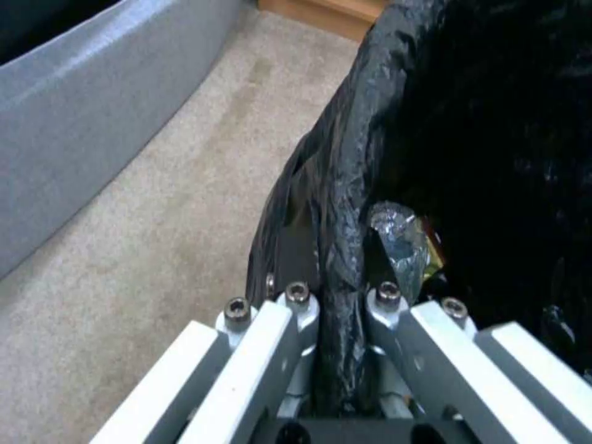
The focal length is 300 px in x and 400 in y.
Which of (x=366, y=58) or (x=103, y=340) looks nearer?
(x=366, y=58)

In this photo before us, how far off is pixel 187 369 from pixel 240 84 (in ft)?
2.281

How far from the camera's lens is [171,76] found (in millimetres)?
572

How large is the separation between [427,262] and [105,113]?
0.482 metres

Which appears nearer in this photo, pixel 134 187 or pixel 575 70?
pixel 575 70

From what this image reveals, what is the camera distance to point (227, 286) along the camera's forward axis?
46.0cm

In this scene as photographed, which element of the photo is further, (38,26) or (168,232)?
(168,232)

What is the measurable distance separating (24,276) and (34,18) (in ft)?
0.860

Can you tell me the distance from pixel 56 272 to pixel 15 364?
0.327 feet

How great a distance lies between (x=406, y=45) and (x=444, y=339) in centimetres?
8.8

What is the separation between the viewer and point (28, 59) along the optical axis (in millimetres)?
371

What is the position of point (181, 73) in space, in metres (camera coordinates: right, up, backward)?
(-0.227, 0.222, -0.596)

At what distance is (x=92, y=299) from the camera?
0.424 m

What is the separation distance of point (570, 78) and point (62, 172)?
1.847 ft

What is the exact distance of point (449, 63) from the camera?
17.4 cm

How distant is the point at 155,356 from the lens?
399mm

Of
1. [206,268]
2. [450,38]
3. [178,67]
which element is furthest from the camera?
[178,67]

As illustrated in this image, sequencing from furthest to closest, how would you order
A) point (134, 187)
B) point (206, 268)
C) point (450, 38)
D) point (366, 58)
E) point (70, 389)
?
point (134, 187) > point (206, 268) > point (70, 389) > point (450, 38) > point (366, 58)

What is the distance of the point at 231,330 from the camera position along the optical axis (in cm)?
9.1

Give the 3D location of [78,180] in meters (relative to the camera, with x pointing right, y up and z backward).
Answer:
(-0.338, 0.047, -0.463)

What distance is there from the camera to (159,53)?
52.3 cm

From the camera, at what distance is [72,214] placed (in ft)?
1.560

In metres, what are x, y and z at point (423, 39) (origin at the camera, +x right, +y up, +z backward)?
(0.055, 0.058, -0.127)
